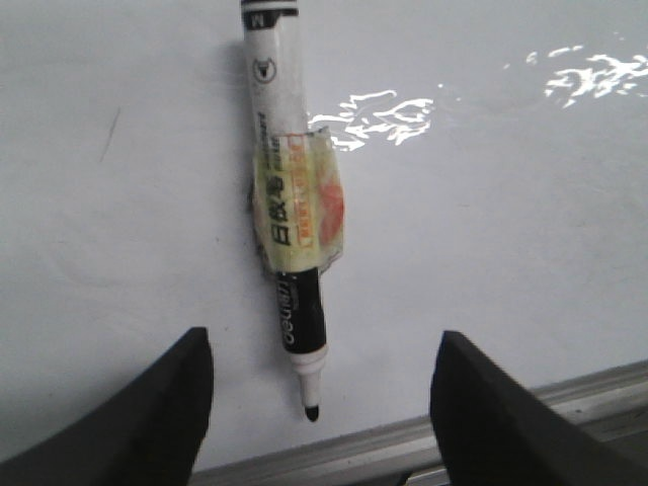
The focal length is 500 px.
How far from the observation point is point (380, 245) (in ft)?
0.593

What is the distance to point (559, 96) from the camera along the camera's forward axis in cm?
18.2

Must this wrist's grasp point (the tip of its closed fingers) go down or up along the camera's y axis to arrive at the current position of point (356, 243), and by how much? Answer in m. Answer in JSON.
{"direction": "up", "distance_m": 0.026}

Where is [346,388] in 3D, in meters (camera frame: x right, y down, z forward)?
(0.008, 0.063, 0.191)

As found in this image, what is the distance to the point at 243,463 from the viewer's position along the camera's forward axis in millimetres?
189

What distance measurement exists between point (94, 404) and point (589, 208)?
19.6 cm

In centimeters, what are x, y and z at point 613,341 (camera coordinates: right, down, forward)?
(12.1, 5.0, 21.2)

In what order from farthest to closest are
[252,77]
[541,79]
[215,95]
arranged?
1. [541,79]
2. [215,95]
3. [252,77]

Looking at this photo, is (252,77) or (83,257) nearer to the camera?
(252,77)

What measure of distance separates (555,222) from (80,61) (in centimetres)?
17.4

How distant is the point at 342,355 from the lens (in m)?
0.188

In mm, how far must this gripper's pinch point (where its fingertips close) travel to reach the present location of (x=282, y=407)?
82

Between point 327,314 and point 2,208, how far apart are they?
0.110 meters

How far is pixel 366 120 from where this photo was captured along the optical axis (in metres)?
0.169

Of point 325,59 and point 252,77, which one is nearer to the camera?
point 252,77

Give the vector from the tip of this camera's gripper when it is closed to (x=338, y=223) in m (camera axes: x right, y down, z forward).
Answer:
(0.005, -0.033, 0.048)

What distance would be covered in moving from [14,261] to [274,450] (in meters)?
0.113

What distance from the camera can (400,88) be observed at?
169mm

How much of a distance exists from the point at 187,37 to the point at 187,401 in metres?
0.109

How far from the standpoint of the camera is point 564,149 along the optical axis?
18.8 cm

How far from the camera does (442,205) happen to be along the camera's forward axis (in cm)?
18.2

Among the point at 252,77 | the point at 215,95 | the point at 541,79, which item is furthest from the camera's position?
the point at 541,79

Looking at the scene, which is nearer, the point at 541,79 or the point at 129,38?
the point at 129,38

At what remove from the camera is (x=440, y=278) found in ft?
0.619

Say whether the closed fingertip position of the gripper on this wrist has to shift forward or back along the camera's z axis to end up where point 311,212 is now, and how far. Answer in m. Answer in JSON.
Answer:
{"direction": "forward", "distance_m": 0.030}

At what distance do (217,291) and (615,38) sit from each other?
0.551 feet

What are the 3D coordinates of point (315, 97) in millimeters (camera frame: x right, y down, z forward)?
(-3, -41, 163)
